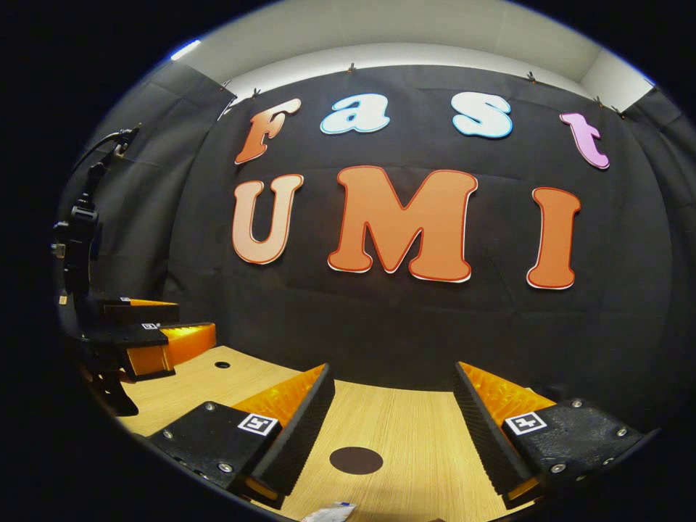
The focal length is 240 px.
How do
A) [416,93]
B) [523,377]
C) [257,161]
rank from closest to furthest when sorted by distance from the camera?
[523,377], [416,93], [257,161]

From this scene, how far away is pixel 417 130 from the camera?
21.50 inches

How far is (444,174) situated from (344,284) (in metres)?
0.414

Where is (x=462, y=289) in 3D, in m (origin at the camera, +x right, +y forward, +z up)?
(0.269, 0.499, -0.078)

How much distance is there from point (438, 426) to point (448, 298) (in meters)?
0.361

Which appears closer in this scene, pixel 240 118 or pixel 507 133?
pixel 507 133

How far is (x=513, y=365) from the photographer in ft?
1.478

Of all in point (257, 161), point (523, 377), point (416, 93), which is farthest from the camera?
point (257, 161)

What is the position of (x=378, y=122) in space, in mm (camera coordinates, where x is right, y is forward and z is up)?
(68, 592, 486)

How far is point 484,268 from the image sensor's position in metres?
0.477

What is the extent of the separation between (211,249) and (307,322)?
0.482m

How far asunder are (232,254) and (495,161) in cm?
88.3

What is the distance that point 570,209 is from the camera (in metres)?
0.378

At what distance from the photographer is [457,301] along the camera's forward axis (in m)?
0.505

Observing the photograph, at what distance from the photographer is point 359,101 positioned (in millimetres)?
624

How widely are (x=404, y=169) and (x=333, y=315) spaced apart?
1.580ft

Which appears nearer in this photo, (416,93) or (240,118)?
(416,93)

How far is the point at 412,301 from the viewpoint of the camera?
1.786ft

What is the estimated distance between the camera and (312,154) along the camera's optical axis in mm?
657

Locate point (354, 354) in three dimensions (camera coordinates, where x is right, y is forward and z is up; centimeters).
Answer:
(1.0, 60.4, -29.8)

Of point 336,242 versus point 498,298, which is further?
point 336,242

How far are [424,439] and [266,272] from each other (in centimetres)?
66.5

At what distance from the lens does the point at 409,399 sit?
0.506 m
